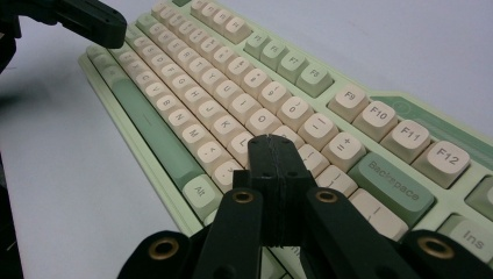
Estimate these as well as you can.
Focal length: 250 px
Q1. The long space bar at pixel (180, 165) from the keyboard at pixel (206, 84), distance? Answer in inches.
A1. 2.6 inches

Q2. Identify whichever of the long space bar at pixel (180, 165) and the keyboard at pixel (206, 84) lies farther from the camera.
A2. The keyboard

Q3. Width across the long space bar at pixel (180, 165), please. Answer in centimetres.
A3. 1.7 centimetres

